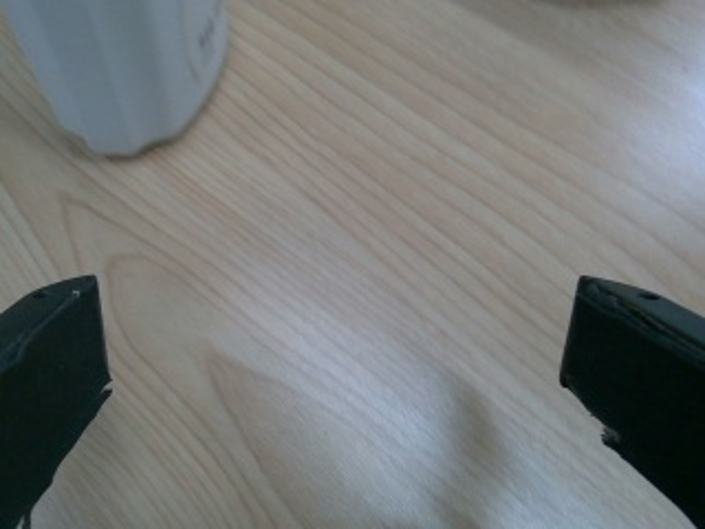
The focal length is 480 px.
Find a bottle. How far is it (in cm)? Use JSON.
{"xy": [126, 56], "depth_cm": 12.9}
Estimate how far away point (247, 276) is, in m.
0.14
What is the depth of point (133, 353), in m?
0.13
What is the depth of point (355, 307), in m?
0.13
